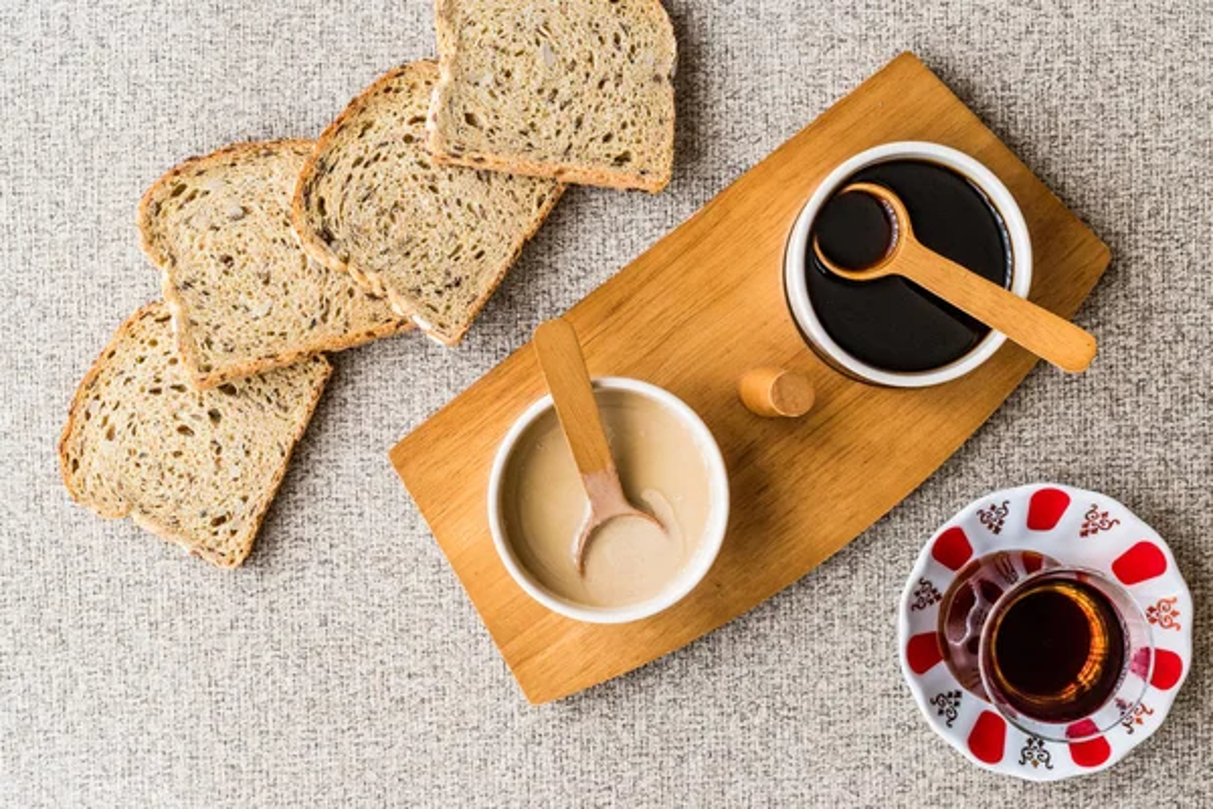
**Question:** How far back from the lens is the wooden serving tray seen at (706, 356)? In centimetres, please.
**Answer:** Approximately 68.2cm.

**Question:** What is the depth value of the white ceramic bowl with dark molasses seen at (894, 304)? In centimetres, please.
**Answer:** The depth is 64.3cm.

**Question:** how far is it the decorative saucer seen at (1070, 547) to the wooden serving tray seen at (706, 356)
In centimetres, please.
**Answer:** Around 17.0cm.

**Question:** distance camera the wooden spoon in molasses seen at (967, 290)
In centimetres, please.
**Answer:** Close to 62.5cm.

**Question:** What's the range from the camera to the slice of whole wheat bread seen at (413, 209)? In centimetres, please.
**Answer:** Maybe 70.0cm.

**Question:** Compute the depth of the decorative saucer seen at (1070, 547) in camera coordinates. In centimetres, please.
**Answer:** Depth: 68.1cm.

